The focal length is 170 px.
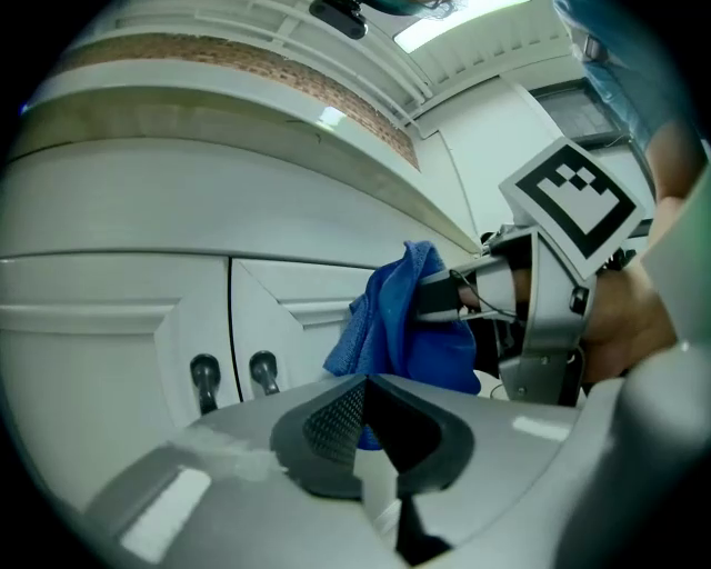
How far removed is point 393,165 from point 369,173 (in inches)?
1.18

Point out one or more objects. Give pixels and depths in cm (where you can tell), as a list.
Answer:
- cabinet doors (112, 323)
- cloth (406, 335): 11.5 cm

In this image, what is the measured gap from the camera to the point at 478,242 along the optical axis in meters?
0.424

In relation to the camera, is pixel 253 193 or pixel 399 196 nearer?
pixel 253 193

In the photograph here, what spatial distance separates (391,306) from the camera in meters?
0.113

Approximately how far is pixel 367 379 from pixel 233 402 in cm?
8.8

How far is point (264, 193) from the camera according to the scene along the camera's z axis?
4.14 inches

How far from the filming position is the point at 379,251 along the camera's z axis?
18.1 cm

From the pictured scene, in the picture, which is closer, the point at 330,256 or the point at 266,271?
the point at 266,271

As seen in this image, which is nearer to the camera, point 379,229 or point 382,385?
point 382,385

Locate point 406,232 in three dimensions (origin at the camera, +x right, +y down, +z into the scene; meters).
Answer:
(0.064, -0.078, 0.224)

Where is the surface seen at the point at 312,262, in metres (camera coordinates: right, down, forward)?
(-0.038, -0.020, 0.131)

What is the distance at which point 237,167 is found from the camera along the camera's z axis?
0.091 metres

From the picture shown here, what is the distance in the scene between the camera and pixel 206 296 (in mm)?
79

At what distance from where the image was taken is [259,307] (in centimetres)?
9.9

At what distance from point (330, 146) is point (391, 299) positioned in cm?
13.2

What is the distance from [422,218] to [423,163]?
1794 mm

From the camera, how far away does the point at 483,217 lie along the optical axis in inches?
45.98
